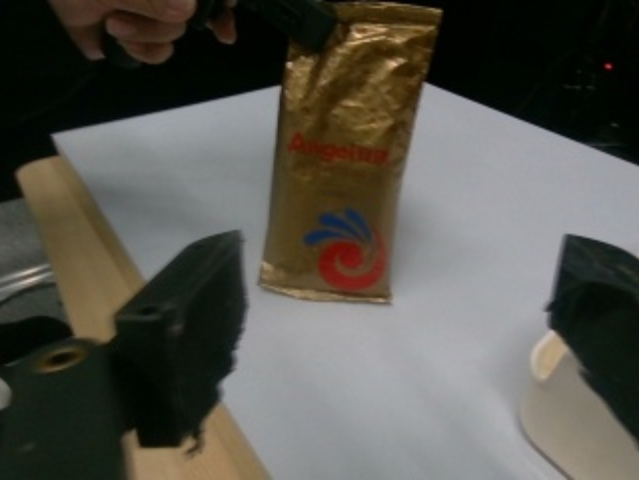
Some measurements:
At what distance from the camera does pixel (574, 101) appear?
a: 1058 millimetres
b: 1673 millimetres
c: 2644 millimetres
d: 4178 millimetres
b
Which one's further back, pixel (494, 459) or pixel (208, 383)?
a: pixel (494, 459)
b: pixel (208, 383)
a
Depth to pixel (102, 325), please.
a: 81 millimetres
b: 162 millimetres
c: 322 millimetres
c
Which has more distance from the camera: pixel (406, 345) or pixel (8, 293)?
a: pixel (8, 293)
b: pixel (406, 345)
a
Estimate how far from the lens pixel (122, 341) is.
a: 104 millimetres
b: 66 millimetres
b
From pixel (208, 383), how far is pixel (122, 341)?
17 millimetres
